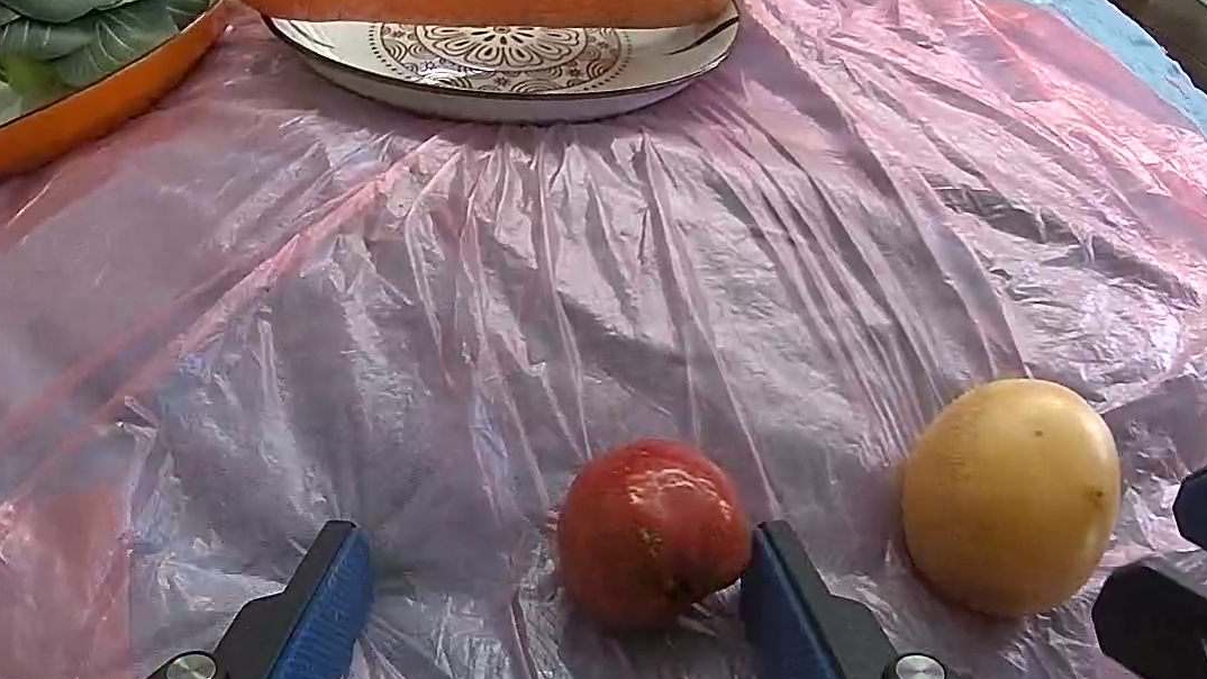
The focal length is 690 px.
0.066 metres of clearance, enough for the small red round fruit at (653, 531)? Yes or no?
yes

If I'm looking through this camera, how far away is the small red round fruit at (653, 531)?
The small red round fruit at (653, 531) appears at a camera distance of 10.3 centimetres.

